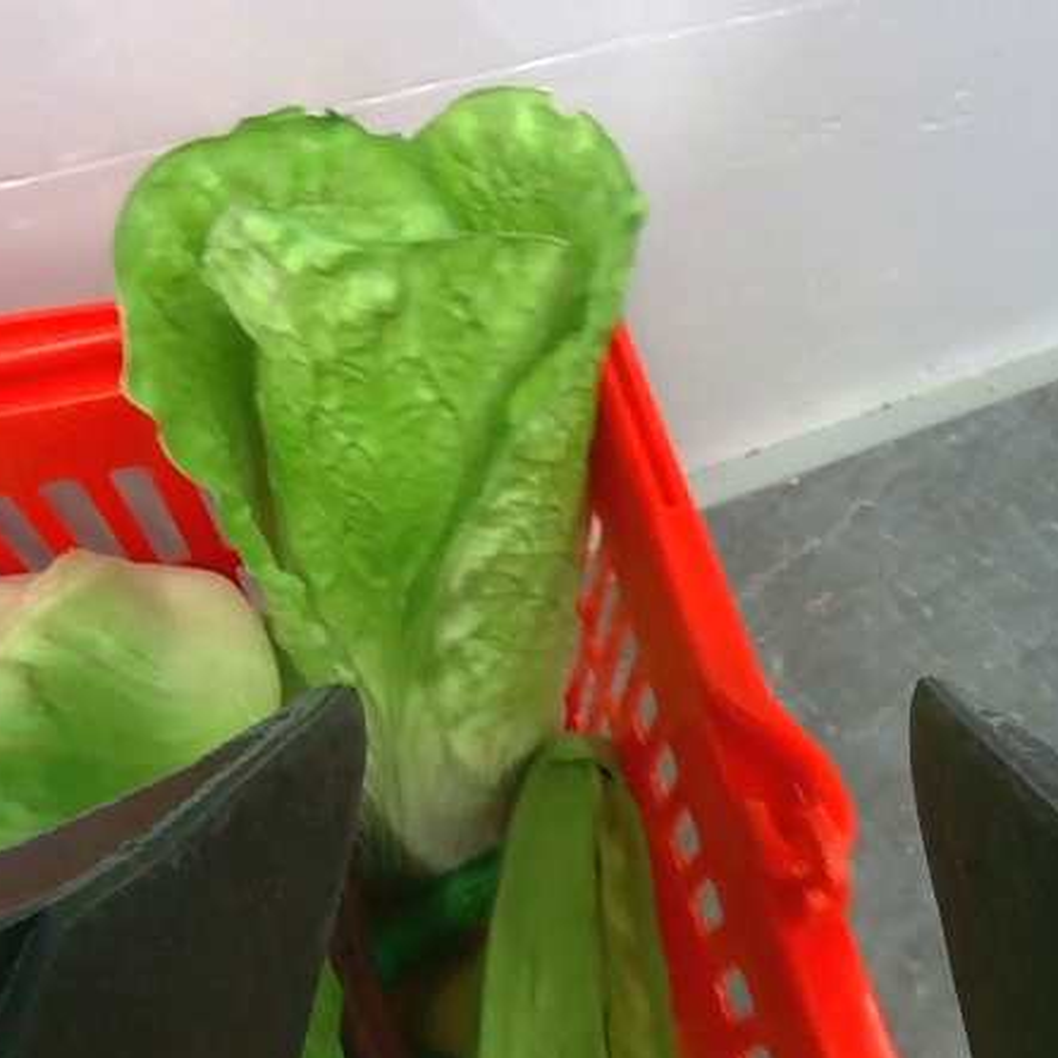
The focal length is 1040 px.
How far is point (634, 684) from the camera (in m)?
0.236
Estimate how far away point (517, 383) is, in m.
0.186
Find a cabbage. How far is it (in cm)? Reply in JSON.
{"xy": [373, 275], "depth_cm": 16.2}
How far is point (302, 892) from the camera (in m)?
0.119
